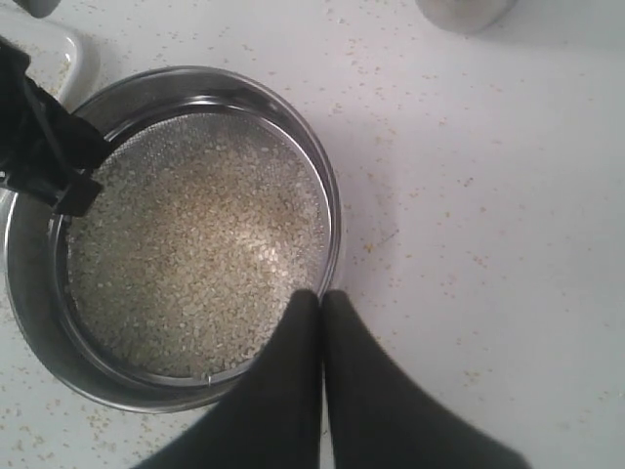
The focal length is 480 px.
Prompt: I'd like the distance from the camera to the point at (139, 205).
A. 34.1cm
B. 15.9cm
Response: A

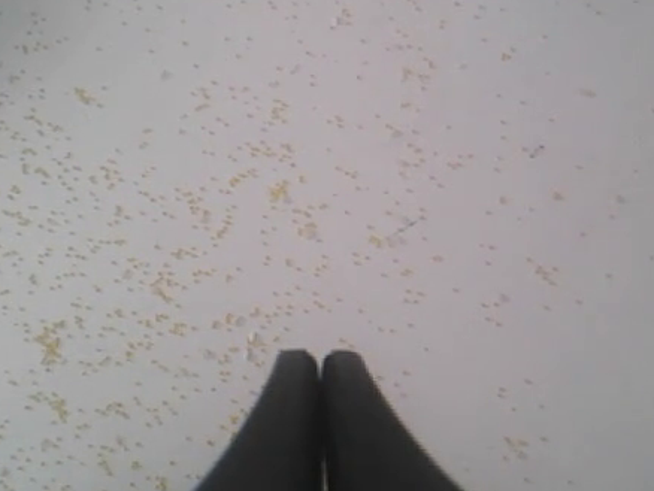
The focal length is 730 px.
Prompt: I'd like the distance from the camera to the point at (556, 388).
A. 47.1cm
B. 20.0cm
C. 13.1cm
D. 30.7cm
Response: D

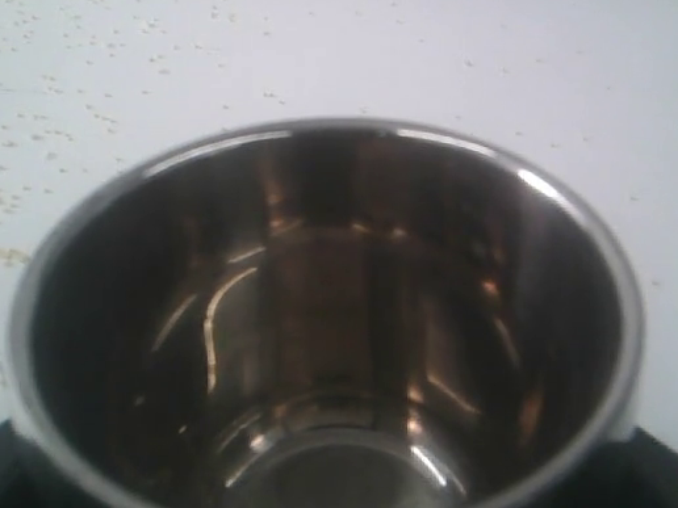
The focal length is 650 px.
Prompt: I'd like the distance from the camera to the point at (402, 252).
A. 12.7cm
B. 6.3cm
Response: A

